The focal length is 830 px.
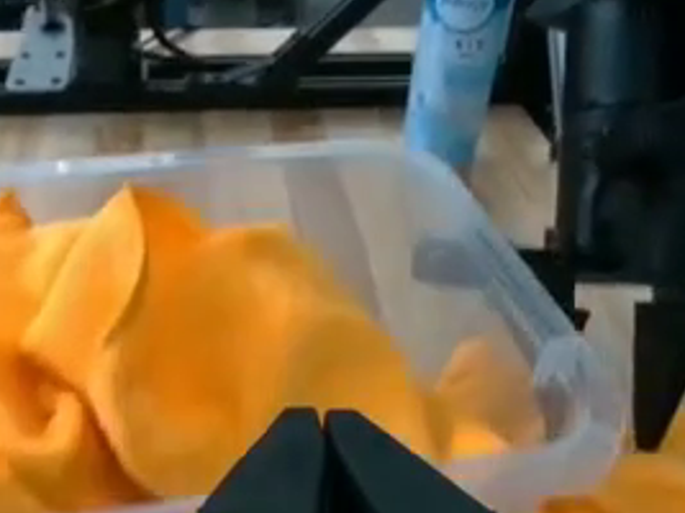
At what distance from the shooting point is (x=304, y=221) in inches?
14.17

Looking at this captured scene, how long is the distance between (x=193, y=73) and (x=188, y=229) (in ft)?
1.509

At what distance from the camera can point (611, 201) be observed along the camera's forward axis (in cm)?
36.1

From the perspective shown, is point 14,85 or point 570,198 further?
point 14,85

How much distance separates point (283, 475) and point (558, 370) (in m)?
0.199

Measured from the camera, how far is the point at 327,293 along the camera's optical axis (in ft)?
0.958

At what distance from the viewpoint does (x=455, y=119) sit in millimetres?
635

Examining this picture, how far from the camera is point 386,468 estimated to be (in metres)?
0.085

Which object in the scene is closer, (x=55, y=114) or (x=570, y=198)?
(x=570, y=198)

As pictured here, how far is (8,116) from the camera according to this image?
2.216ft

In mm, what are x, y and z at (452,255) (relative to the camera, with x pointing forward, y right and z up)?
(338, 43, 0)

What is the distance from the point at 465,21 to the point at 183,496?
1.476 feet

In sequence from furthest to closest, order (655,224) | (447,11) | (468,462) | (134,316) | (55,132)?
(55,132) > (447,11) > (655,224) > (134,316) > (468,462)

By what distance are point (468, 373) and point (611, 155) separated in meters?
0.109

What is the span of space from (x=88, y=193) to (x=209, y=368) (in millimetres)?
109

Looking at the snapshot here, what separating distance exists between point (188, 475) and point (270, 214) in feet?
0.479

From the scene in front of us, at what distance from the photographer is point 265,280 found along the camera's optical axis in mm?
285

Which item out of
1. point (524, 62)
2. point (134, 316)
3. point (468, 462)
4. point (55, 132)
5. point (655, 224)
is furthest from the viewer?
point (524, 62)

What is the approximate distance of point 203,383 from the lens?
0.841 feet

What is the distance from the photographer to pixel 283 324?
275mm

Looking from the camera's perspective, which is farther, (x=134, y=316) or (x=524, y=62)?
(x=524, y=62)

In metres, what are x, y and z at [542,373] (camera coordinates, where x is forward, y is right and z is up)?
(0.273, 0.063, -0.038)

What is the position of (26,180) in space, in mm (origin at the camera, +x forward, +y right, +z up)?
(322, -126, 30)
